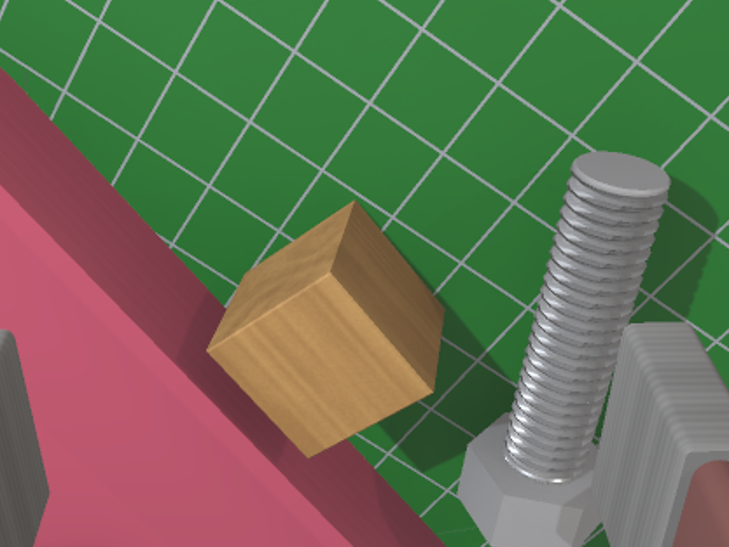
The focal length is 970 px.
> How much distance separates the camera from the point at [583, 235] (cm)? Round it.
~20 cm
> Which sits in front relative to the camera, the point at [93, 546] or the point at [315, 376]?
the point at [315, 376]
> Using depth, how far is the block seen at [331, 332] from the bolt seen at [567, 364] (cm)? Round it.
~5 cm
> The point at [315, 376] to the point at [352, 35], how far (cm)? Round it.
~7 cm
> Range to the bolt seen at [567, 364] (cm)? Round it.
~21 cm
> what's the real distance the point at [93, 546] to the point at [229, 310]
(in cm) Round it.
~12 cm
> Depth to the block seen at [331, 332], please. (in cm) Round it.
~20 cm
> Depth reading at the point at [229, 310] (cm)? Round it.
~22 cm
